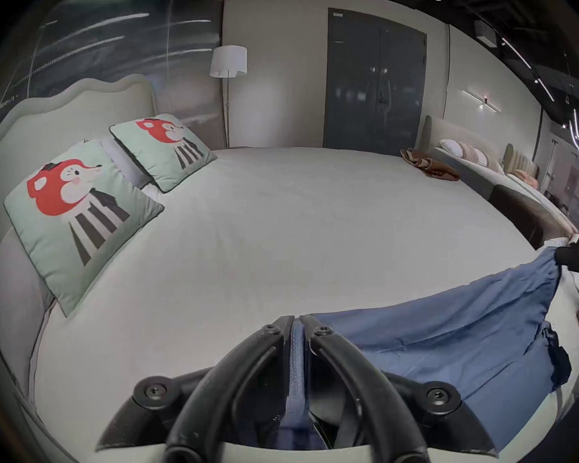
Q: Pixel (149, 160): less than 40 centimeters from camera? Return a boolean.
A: False
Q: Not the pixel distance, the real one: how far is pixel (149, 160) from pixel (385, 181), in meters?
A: 0.910 meters.
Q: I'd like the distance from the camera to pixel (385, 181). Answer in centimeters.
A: 64.9 centimeters.
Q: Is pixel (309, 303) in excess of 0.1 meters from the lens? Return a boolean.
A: True
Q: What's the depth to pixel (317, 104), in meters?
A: 2.150 meters.
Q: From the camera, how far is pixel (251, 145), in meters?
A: 2.496 meters.
